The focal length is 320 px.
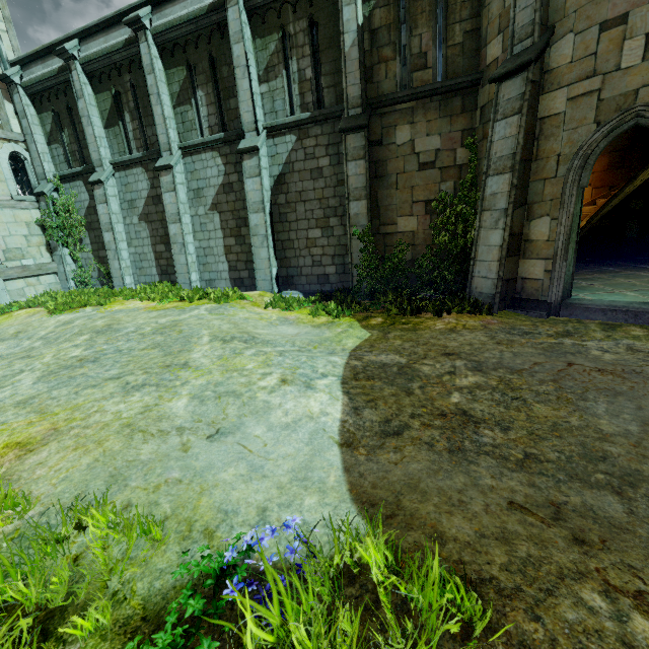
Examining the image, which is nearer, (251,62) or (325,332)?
(325,332)

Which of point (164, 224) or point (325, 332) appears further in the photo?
point (164, 224)

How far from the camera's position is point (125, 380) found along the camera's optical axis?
4.86 m

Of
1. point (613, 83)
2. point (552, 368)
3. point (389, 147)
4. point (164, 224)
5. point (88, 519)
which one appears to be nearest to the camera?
point (88, 519)

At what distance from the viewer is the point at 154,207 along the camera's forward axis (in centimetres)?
1341

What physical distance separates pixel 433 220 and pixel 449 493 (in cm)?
879

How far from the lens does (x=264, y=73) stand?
1059cm

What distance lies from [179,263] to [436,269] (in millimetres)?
9700

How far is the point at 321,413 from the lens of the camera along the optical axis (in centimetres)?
386

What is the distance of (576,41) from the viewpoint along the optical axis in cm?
647

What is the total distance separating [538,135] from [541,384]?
608 cm

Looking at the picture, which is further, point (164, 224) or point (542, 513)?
point (164, 224)

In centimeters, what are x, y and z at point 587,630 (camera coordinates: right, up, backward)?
(131, -153, -162)

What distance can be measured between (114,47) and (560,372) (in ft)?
55.8

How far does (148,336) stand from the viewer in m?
7.12

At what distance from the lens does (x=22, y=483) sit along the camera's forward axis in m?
2.89

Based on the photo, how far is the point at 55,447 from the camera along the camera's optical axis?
3.36 m

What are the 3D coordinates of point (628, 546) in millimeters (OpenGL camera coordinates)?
(2055, -1499, -2195)

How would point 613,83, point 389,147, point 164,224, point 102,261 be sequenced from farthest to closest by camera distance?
point 102,261 > point 164,224 > point 389,147 > point 613,83

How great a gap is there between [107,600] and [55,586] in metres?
0.38

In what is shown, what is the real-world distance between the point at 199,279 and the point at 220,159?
4637 mm

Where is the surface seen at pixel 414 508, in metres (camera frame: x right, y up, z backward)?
(0.70, -1.44, -2.55)

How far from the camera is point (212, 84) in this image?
1127cm
